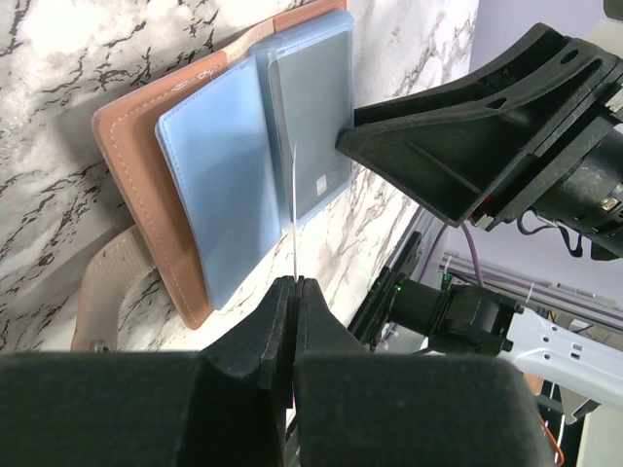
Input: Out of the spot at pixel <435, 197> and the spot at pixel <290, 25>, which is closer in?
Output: The spot at pixel <290, 25>.
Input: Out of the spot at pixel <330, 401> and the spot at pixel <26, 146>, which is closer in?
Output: The spot at pixel <330, 401>.
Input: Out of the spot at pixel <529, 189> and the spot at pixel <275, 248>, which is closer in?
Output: The spot at pixel <529, 189>.
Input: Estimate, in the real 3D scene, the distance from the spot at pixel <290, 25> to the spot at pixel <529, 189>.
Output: 141 mm.
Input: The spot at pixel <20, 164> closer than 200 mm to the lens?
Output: Yes.
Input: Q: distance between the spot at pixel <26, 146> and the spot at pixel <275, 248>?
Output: 145 mm.
